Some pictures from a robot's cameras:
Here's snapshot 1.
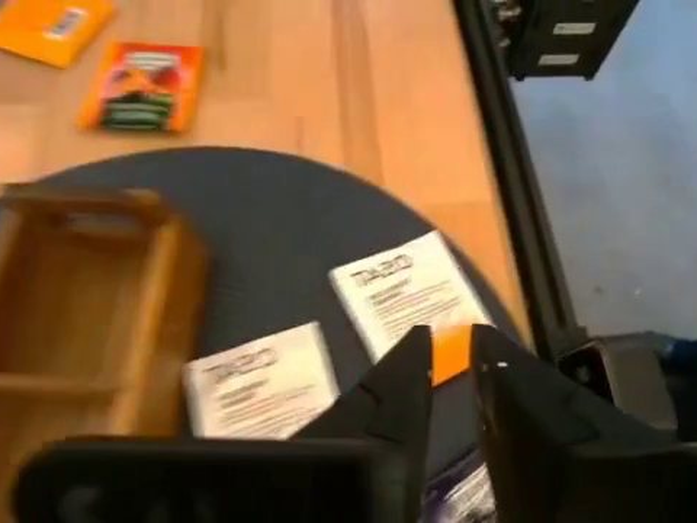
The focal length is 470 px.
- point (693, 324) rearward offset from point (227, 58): 773 mm
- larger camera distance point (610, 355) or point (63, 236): point (63, 236)
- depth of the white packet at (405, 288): 266 mm
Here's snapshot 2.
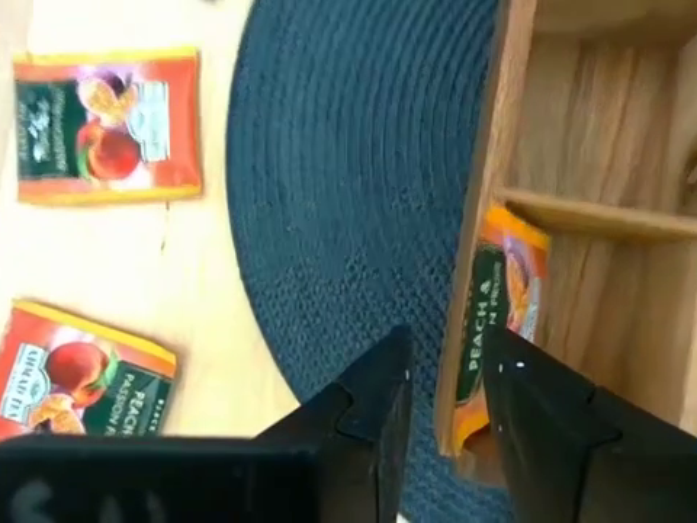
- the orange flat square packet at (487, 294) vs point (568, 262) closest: the orange flat square packet at (487, 294)
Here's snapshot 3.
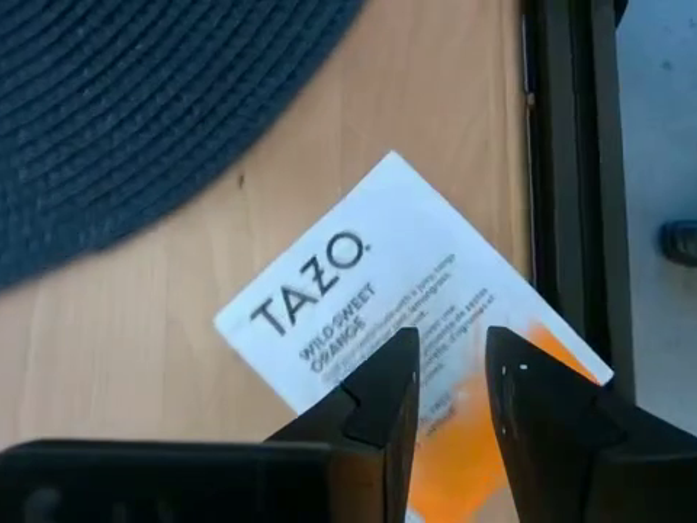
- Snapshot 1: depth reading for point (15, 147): 308 mm
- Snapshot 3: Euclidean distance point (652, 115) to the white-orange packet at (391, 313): 1041 mm
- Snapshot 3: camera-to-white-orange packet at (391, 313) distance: 127 mm
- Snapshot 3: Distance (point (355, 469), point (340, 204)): 95 mm
